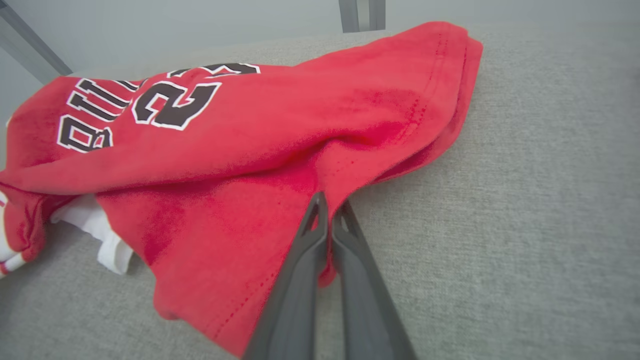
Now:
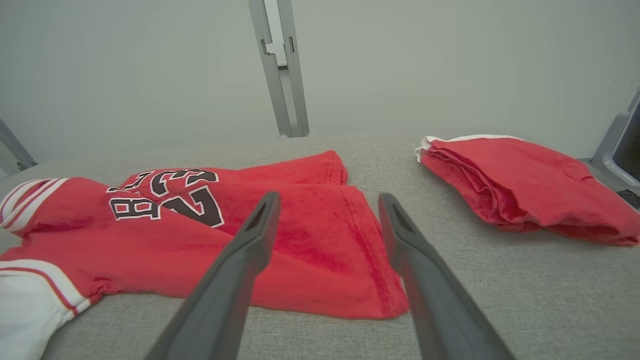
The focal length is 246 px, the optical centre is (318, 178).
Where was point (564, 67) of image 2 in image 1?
out of view
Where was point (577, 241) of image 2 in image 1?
out of view
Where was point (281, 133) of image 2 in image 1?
[345, 31]
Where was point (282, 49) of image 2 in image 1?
out of view
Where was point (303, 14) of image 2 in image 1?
out of view
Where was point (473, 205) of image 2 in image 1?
out of view
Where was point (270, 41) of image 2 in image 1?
out of view
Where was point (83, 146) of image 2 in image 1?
[117, 55]
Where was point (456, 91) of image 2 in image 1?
out of view
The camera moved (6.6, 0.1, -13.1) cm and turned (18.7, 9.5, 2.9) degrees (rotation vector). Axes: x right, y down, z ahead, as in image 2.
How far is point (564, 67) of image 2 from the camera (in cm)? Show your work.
Same point in image 1: out of view, so can't triangulate
Estimated depth ~ 61.1 cm
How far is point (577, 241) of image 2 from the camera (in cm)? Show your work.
Same point in image 1: out of view, so can't triangulate
Estimated depth ~ 21.1 cm
